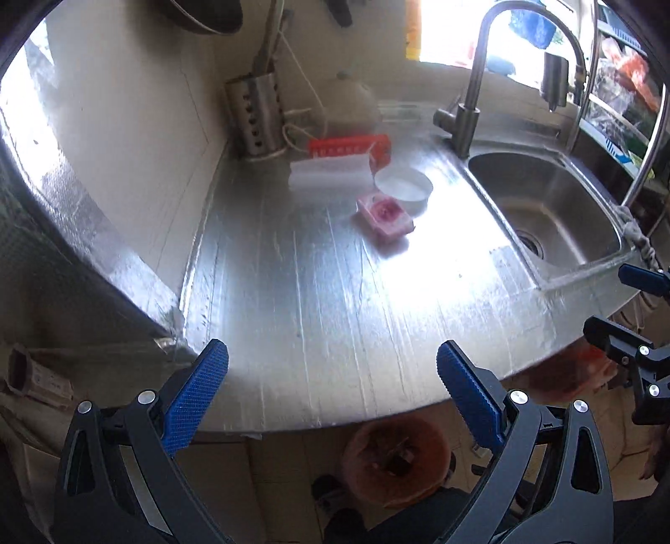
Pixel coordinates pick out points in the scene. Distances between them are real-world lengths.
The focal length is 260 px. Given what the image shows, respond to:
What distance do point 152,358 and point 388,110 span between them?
639 millimetres

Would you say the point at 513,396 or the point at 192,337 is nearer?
the point at 513,396

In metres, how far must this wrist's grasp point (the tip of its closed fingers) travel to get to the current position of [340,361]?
0.117

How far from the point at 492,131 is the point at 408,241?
516 mm

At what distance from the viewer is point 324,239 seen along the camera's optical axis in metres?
0.323

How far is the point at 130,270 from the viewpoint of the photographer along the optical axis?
157mm

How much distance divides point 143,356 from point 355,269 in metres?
0.261

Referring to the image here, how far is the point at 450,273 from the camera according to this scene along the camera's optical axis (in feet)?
0.927

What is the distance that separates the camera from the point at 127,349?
0.667ft

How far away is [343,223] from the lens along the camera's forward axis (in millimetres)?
337

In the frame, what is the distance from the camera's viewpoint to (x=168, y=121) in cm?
21.5

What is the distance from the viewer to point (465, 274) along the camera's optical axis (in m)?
0.280

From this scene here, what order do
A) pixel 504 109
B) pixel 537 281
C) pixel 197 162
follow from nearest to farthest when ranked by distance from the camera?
pixel 537 281 → pixel 197 162 → pixel 504 109

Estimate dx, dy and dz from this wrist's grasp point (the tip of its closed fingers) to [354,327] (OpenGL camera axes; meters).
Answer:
(0.023, -0.019, -0.125)

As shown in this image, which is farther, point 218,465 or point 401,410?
point 218,465

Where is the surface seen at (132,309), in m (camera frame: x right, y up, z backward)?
(-0.157, -0.028, -0.159)

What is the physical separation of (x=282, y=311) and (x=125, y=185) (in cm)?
20.1

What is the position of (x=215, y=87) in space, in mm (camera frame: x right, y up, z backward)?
(-217, 347, -350)

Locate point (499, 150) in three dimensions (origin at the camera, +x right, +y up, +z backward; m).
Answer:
(0.403, 0.298, -0.474)

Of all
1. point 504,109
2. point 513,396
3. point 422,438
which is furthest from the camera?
point 422,438

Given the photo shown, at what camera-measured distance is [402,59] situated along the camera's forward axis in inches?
15.82

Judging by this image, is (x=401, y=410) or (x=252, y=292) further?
(x=252, y=292)

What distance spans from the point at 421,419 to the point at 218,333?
63.0 cm

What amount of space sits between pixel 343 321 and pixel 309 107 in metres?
0.477

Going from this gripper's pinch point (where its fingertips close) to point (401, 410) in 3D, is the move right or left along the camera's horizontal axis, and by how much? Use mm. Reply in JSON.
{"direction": "right", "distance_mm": 64}

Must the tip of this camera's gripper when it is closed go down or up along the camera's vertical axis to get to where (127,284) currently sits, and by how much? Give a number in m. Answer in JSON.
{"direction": "up", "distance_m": 0.027}

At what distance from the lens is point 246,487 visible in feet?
2.038
